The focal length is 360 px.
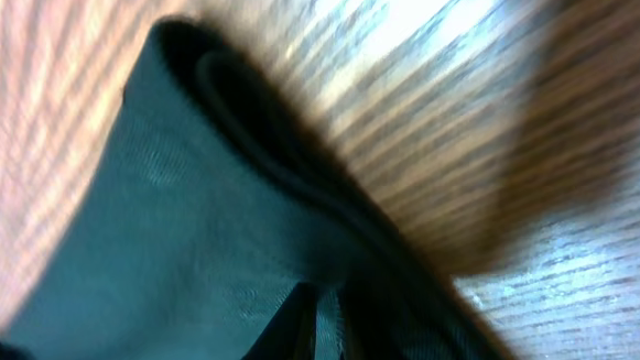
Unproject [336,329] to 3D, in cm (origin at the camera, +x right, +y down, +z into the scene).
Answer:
(0.4, 3.9, 9.3)

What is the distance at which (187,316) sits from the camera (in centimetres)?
13.9

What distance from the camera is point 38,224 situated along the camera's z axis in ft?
0.573

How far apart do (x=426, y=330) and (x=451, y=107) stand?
2.21 inches

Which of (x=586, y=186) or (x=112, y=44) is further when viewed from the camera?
(x=112, y=44)

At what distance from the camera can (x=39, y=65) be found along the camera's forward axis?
10.7 centimetres

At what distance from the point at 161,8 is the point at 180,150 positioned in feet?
0.109

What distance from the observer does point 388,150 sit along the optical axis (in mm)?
72

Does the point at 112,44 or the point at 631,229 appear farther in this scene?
the point at 112,44

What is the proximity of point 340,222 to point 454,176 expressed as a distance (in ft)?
0.086

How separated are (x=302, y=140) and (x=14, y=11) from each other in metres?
0.091

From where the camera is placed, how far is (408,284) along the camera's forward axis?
0.084 meters

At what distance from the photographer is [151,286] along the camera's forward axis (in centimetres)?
14.3

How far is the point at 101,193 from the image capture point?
12.6cm

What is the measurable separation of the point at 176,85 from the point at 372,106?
0.043m

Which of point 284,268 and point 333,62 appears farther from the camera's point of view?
point 284,268

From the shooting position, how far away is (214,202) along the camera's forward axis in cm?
9.6

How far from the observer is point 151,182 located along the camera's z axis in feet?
0.349

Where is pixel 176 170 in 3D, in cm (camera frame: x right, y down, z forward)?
(-3.9, -0.3, 9.7)

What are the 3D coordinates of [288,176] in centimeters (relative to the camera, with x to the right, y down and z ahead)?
(-0.7, -0.1, 7.9)

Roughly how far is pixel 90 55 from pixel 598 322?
0.136 metres
